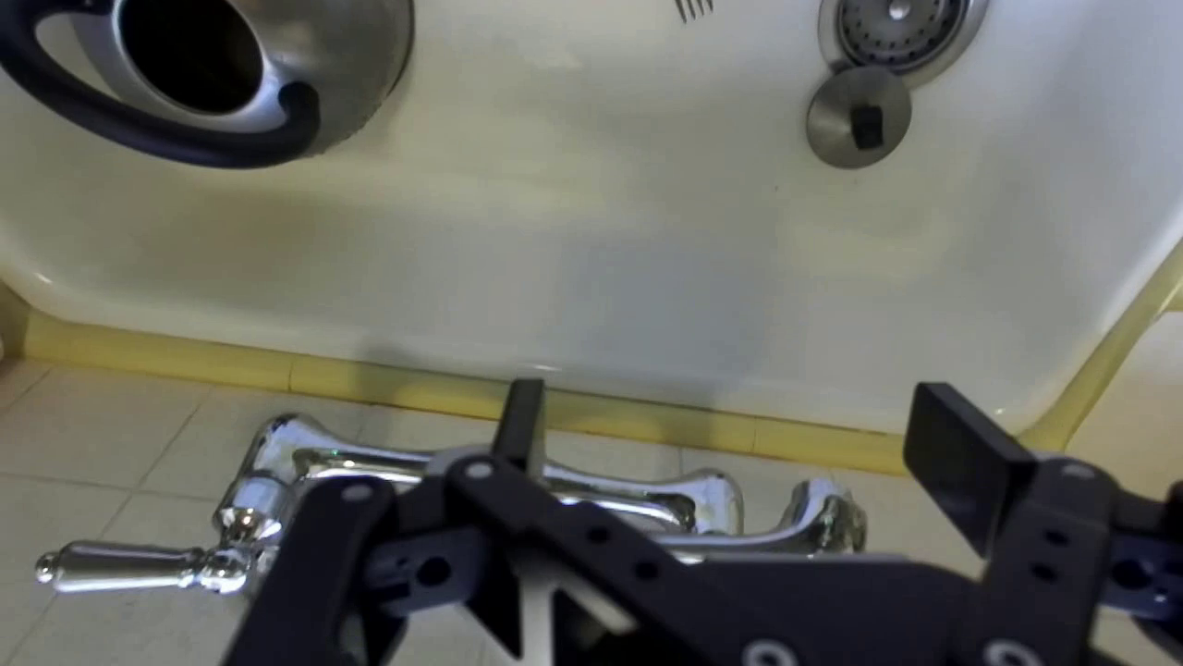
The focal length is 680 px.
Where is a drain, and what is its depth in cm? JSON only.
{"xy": [901, 35], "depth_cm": 47.3}
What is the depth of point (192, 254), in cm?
49.7
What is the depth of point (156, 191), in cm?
52.3
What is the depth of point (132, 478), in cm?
40.4
